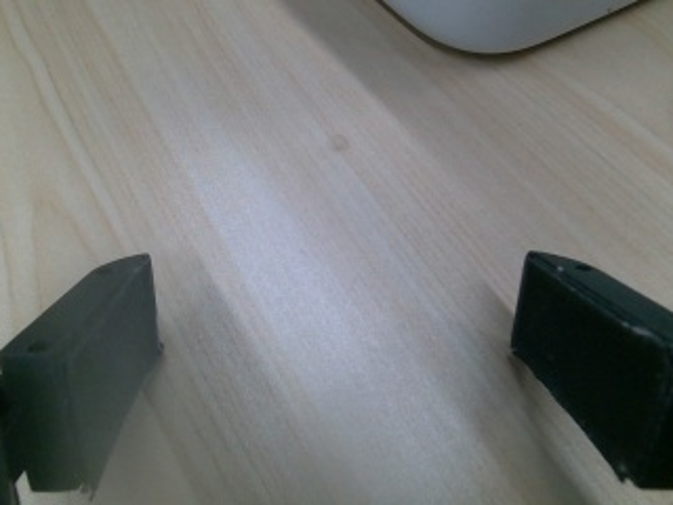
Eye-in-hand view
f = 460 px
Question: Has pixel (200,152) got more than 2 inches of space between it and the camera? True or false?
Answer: true

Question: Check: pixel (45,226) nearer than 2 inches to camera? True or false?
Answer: false

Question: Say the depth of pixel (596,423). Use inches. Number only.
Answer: 2.8

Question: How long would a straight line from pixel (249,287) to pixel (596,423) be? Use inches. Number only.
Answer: 2.8

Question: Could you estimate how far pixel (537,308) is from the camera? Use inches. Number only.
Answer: 3.3

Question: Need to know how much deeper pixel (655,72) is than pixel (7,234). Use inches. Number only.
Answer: 1.6

